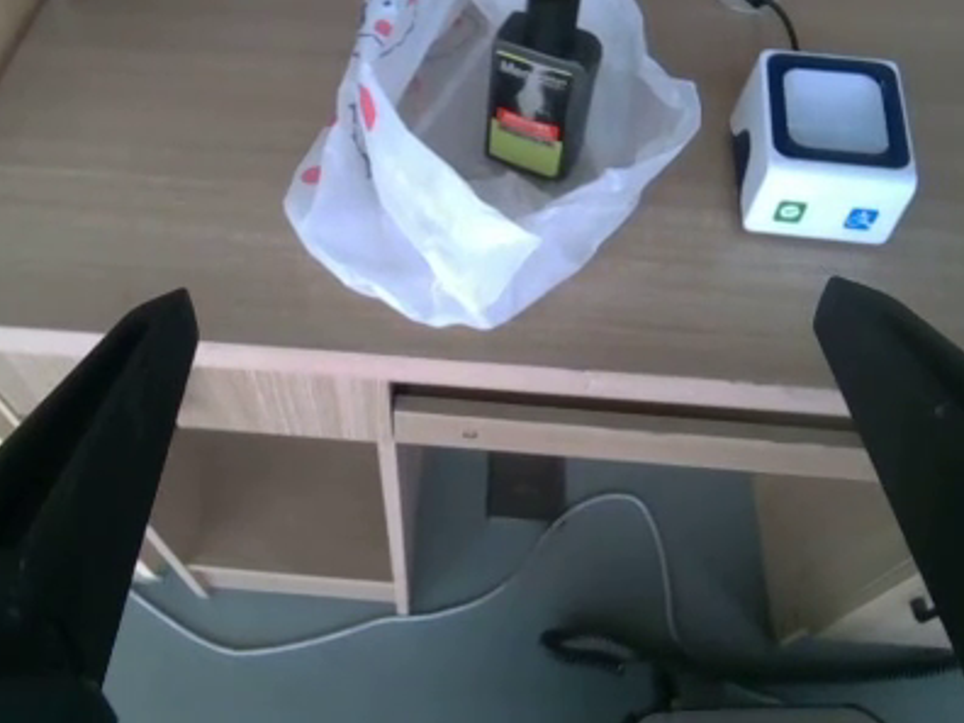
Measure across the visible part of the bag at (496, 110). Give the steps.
True size ≈ 18.6 cm
Edge pixels: (359, 28), (641, 196)
Size in the image = sqrt((641 - 359)^2 + (196 - 28)^2) = 328 px
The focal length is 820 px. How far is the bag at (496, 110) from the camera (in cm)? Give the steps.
Depth = focal length * true size / size in the image = 820 * 18.6 / 328 = 46.5 cm
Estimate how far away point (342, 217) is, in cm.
47.0
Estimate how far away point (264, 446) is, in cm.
108.9
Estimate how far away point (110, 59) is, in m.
0.621
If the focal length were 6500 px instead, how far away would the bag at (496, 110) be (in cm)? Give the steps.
Depth = focal length * true size / size in the image = 6500 * 18.6 / 328 = 368.6 cm
